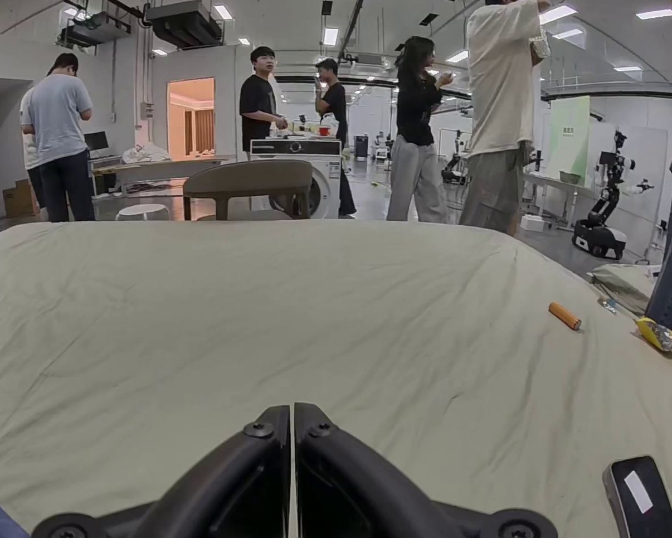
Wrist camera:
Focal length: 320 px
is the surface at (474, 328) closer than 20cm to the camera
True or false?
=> false
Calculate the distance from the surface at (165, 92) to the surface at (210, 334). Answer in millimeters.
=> 7550mm
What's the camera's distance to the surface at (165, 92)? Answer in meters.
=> 5.661m
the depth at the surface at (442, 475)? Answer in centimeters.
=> 23.0cm
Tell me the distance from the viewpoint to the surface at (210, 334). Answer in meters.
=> 0.399m
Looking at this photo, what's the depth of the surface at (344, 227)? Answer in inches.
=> 37.0in
